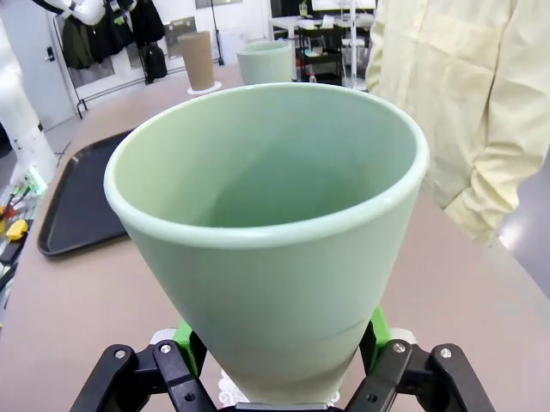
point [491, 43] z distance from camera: 366 millimeters
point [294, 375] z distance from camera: 98 millimeters
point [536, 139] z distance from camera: 383 millimeters
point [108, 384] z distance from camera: 78 millimeters
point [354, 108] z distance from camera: 100 millimeters
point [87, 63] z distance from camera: 2851 millimeters
